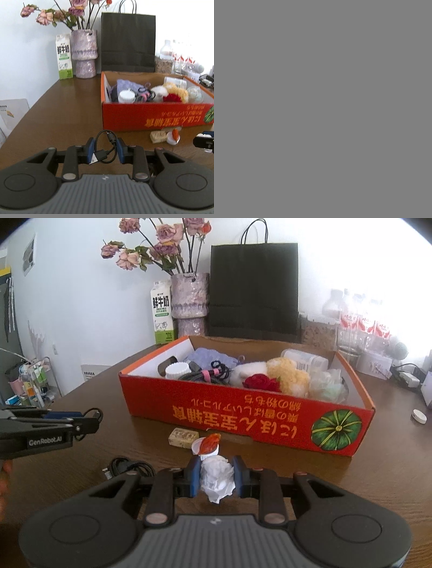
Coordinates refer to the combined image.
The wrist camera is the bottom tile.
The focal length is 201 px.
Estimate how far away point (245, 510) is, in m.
0.164
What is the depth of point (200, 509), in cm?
16.8
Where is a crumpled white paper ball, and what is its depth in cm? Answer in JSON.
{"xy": [218, 478], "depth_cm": 12.0}
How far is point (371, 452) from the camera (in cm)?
20.6
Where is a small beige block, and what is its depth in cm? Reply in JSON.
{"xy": [184, 437], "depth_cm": 23.4}
